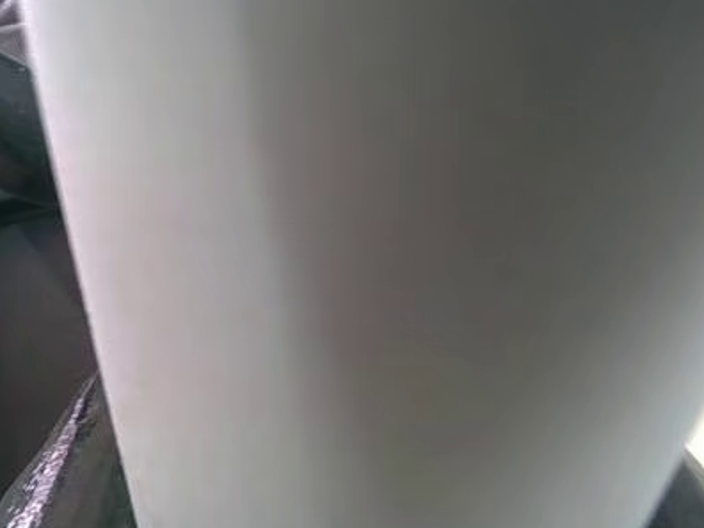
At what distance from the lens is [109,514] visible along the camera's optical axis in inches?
2.21

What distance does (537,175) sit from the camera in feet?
0.15

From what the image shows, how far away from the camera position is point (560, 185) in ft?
0.16

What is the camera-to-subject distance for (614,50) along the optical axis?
0.145 ft

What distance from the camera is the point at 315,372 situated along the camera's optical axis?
5.4 centimetres

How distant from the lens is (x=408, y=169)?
0.154 feet

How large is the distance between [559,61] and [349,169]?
0.046ft

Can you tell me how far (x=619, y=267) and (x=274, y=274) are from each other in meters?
0.02

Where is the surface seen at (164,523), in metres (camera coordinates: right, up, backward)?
(-0.015, -0.021, -0.057)

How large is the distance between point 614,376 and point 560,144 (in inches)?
0.78

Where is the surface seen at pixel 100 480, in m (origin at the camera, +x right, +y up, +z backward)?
(-0.021, -0.018, -0.059)

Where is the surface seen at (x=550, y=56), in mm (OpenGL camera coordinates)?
(11, 12, -44)

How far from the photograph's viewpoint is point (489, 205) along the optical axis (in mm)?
48

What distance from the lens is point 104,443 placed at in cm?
6.2

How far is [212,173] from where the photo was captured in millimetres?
50

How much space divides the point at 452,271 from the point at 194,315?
0.02 metres
